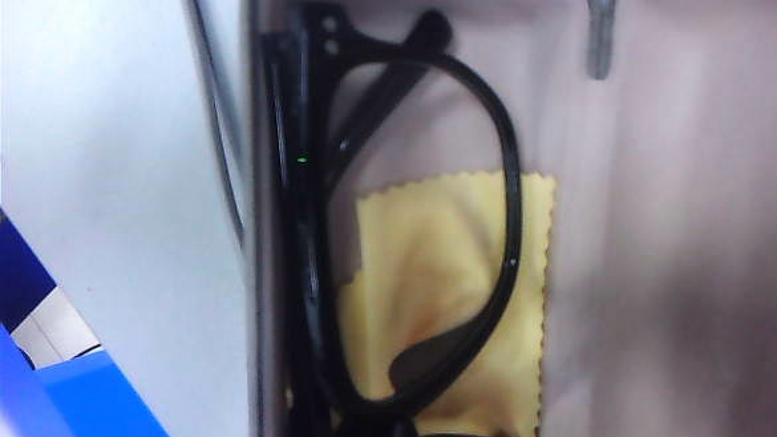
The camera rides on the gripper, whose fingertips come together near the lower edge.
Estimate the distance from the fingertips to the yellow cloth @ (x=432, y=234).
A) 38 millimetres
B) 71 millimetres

A) 38 millimetres

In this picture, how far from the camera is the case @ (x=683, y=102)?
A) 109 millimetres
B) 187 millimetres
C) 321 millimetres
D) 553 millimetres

A) 109 millimetres

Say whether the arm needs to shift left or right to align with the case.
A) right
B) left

A) right

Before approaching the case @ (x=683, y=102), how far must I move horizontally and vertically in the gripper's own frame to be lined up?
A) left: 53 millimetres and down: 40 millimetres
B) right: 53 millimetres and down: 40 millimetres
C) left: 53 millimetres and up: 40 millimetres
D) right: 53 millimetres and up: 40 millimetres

D) right: 53 millimetres and up: 40 millimetres

